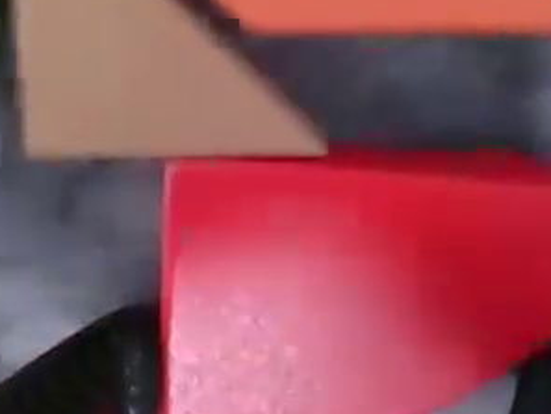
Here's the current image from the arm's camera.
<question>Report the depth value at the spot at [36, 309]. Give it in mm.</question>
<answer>126</answer>
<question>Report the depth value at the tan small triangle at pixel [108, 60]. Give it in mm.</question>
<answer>97</answer>
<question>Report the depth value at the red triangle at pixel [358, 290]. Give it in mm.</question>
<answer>112</answer>
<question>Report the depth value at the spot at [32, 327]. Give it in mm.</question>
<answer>128</answer>
